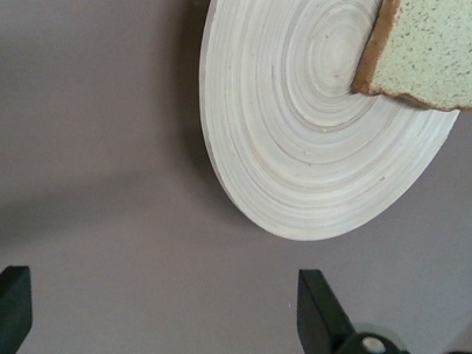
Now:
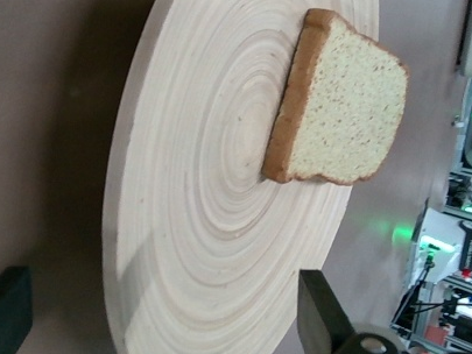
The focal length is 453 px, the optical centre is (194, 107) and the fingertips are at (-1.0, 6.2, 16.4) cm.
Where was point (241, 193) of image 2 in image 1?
[330, 98]
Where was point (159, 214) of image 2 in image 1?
[246, 87]
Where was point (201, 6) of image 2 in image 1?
out of view
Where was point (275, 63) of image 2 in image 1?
out of view
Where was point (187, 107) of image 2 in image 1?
[272, 17]
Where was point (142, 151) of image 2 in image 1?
[228, 33]
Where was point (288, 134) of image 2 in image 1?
[373, 54]
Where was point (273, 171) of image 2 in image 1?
[359, 84]
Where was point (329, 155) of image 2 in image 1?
[418, 78]
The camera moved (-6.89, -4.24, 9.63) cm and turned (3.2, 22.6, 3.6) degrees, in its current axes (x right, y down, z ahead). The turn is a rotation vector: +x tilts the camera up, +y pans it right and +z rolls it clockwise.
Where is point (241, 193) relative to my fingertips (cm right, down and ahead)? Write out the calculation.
In image 1: (330, 98)
Lens distortion: small
Without the rotation = (330, 98) rotated by (-3.2, -22.6, -3.6) degrees = (147, 121)
Parallax in x = 147 - 241 = -94 px
Pixels from centre = 147 - 194 = -47 px
Depth = (focal length · move right - pixels from centre · move ahead) / parallax = (453 · (-6.89) - (-47) · 9.63) / (-94) = (-3121.17 - (-452.61)) / (-94) = -2668.56 / (-94) = 28.4 cm
Right of the camera = (x - centre x) · depth / focal length = (241 - 194) · 28.4 / 453 = 2.9 cm
Down from the camera = (y - centre y) · depth / focal length = (193 - 107) · 28.4 / 453 = 5.4 cm
From the fingertips = (right, down, depth) - fingertips = (2.9, 5.4, 28.4) - (-1.0, 6.2, 16.4) = (3.9, -0.8, 12.0) cm
Between the fingers? no
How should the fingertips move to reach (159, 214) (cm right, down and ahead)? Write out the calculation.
In image 1: (246, 87)
Lens distortion: small
Without the rotation = (246, 87) rotated by (-3.2, -22.6, -3.6) degrees = (63, 115)
Parallax in y = 115 - 214 = -99 px
Pixels from centre = 115 - 107 = 8 px
Depth = (focal length · move down - pixels from centre · move ahead) / parallax = (453 · (-4.24) - 8 · 9.63) / (-99) = (-1920.72 - 77.04) / (-99) = -1997.76 / (-99) = 20.2 cm
Right of the camera = (x - centre x) · depth / focal length = (159 - 194) · 20.2 / 453 = -1.6 cm
Down from the camera = (y - centre y) · depth / focal length = (214 - 107) · 20.2 / 453 = 4.8 cm
From the fingertips = (right, down, depth) - fingertips = (-1.6, 4.8, 20.2) - (-1.0, 6.2, 16.4) = (-0.6, -1.4, 3.8) cm
Between the fingers? no
